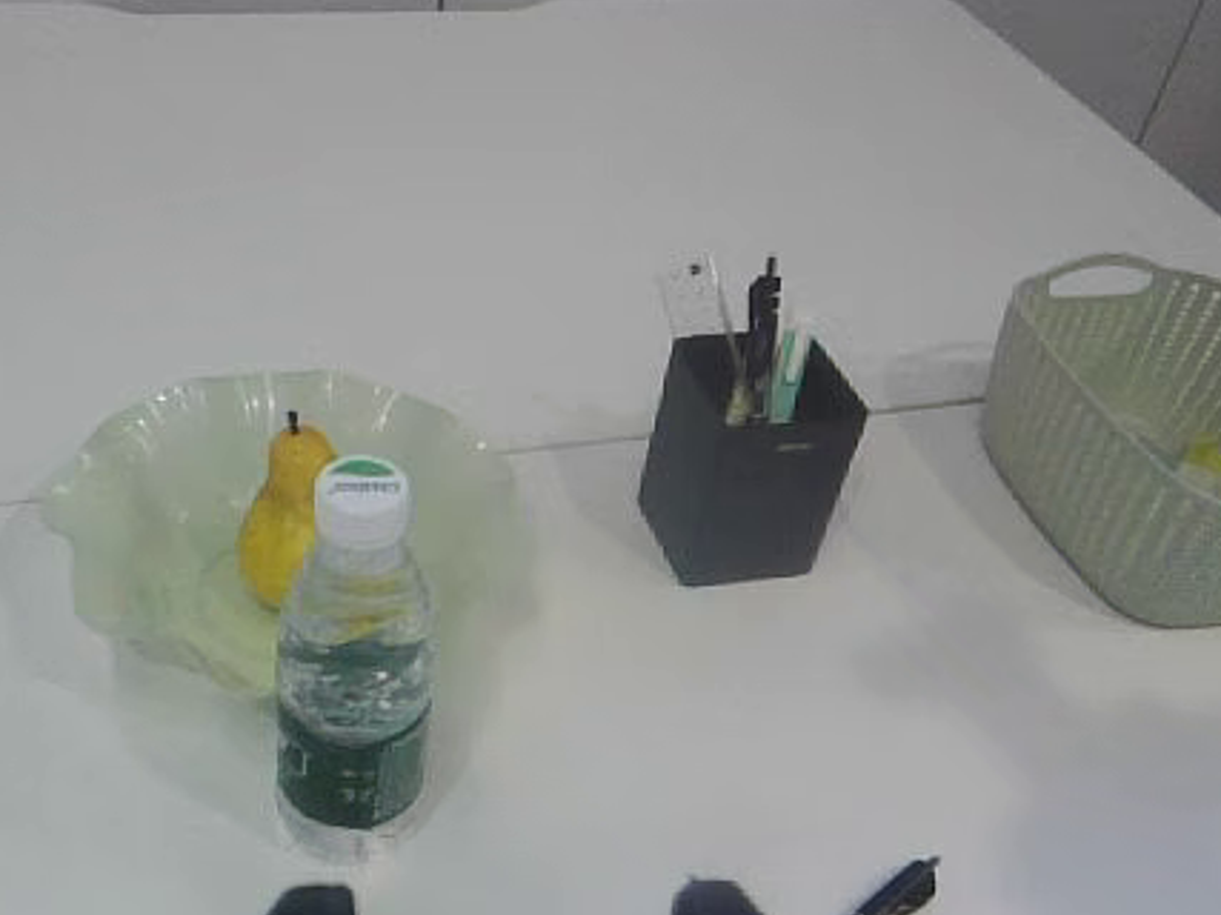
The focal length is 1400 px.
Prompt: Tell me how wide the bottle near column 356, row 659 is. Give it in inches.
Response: ~2in

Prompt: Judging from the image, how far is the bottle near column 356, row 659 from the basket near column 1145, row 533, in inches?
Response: ~16in

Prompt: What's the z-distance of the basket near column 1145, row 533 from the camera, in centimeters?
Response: ~69cm

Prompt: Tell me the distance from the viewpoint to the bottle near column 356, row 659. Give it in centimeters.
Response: ~50cm

